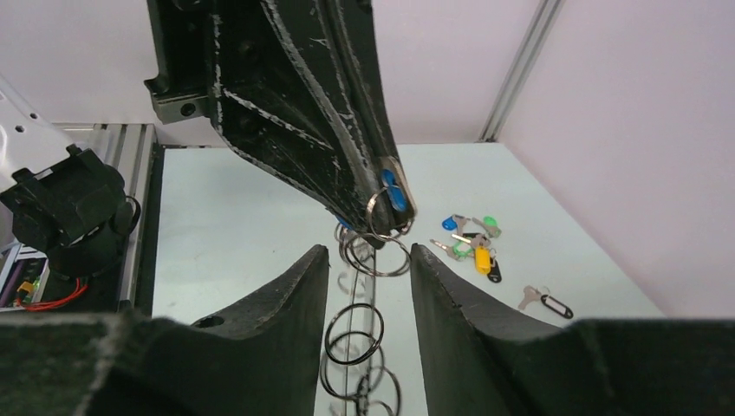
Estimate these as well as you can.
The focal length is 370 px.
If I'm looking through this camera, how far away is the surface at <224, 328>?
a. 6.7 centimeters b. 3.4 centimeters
a
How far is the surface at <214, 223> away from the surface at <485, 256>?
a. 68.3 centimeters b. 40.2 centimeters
b
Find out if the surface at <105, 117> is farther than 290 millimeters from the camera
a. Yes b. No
a
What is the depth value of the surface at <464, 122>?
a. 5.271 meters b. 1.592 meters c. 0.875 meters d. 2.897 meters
c
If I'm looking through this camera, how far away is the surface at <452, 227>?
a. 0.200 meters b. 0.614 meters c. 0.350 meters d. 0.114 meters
b
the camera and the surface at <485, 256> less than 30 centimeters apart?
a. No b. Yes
a
